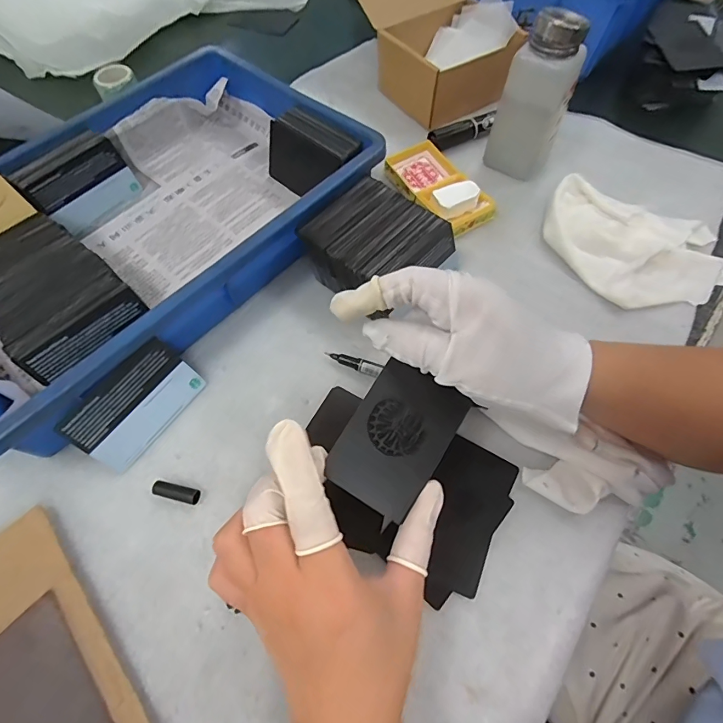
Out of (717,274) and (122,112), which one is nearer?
(717,274)

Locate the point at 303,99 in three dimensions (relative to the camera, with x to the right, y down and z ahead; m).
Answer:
(-0.053, -0.242, 0.390)

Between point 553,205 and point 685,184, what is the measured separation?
14.9 cm

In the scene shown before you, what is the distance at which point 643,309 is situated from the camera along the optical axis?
34.1 cm

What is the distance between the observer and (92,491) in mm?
287

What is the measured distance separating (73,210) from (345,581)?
41.0 centimetres

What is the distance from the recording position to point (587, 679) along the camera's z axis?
359mm

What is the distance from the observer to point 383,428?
23.3 centimetres

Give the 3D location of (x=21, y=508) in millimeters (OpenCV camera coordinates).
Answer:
(-227, 98, 282)

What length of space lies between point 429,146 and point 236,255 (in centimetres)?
23.7

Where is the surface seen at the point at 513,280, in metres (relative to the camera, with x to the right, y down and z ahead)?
(0.132, -0.071, 0.365)

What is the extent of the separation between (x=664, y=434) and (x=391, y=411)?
176mm

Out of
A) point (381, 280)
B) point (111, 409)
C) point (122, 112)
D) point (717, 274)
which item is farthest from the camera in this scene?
point (122, 112)

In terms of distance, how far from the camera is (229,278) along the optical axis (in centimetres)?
31.7

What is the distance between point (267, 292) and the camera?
36.8cm

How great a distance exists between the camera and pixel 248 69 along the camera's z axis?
0.416 m

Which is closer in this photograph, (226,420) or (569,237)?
(226,420)

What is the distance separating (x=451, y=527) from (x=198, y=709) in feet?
0.574

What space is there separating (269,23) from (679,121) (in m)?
0.549

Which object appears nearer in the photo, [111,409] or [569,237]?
[111,409]

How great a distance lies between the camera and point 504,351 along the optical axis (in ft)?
0.692

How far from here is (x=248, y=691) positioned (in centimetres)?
23.6

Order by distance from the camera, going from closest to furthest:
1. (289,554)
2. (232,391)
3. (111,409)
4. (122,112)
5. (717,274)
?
(289,554) < (111,409) < (232,391) < (717,274) < (122,112)
